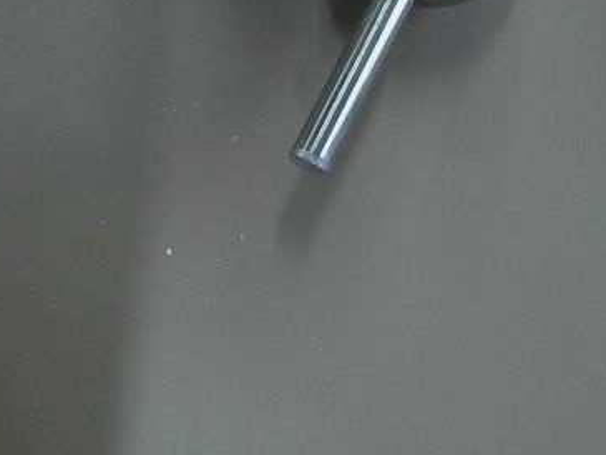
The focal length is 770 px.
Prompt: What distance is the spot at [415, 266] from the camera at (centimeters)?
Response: 39.3 cm

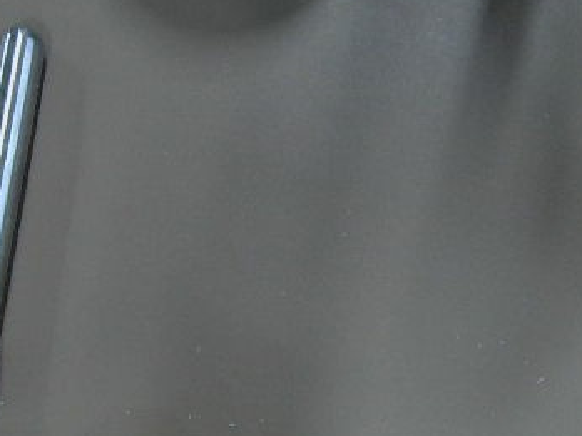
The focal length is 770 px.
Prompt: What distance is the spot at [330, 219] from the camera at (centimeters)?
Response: 40.2 cm

